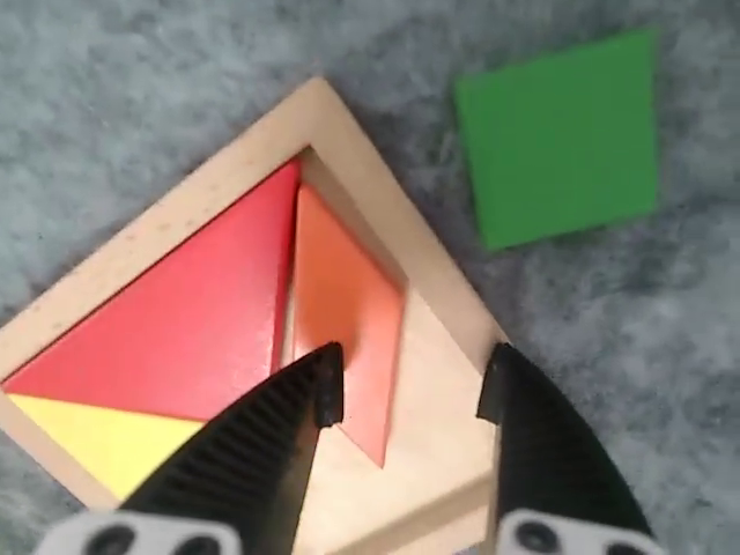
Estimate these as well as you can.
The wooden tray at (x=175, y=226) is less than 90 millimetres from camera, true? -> no
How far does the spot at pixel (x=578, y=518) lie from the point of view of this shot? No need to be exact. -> 77 millimetres
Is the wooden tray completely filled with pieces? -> No, part of the tray is still empty.
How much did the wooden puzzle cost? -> Can't tell from the photo.
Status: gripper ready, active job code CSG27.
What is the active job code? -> CSG27
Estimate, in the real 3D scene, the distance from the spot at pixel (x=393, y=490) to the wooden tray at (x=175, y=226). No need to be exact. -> 93 millimetres
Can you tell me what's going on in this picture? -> A black gripper is above a wooden puzzle tray holding red, orange and yellow pieces, with a green piece lying outside it on a mottled grey surface.
